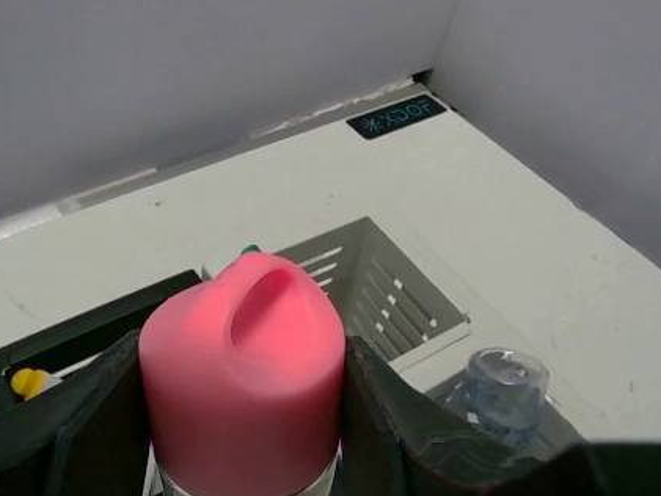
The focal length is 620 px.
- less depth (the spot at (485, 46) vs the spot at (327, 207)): The spot at (327, 207).
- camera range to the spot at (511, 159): 24 inches.
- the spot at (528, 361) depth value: 11 inches.
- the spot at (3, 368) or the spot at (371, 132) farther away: The spot at (371, 132).
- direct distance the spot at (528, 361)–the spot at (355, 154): 13 inches.
